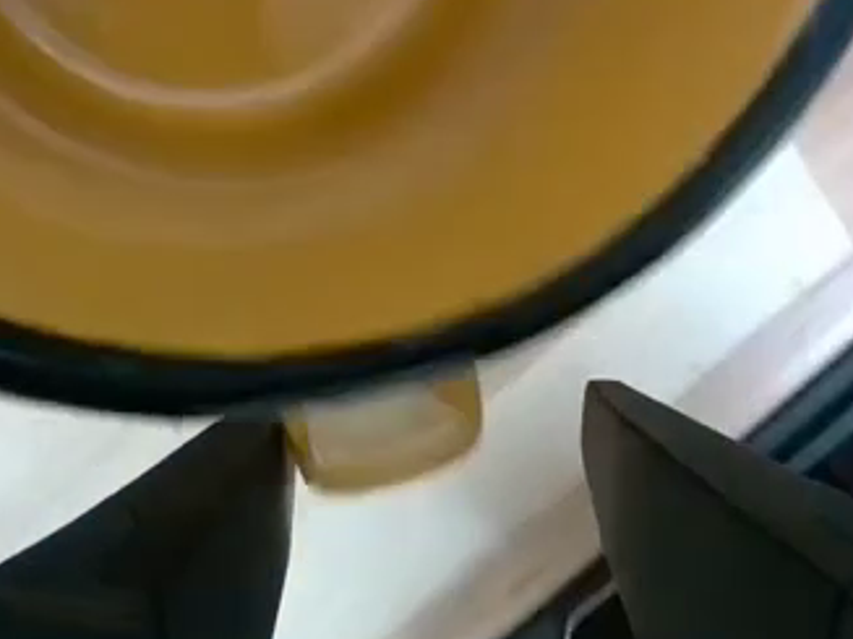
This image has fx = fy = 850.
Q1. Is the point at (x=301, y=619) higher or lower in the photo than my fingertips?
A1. lower

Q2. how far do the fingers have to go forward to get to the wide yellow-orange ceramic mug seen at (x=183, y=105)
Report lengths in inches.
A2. roughly 1.8 inches

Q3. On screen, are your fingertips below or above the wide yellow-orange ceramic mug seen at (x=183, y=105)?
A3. below

